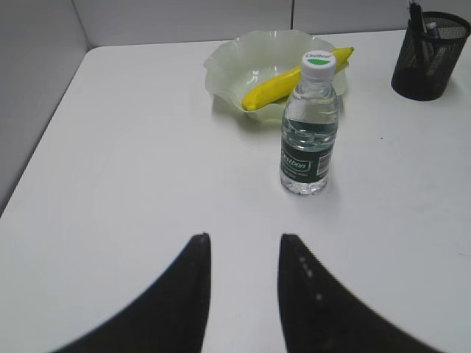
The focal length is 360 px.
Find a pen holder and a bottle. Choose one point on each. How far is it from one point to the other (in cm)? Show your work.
Pen holder: at (429, 55), depth ≈ 50.2 cm
Bottle: at (311, 110), depth ≈ 34.9 cm
Gap across the image ≈ 21.6 cm
Depth gap = 50.2 - 34.9 = 15.3 cm
Total distance = √(gap across the image² + depth gap²) = √(21.6² + 15.3²) = 26.5 cm
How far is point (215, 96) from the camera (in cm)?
58.4
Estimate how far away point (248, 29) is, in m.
0.696
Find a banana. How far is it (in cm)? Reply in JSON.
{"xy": [278, 87], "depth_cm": 53.7}
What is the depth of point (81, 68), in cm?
66.3
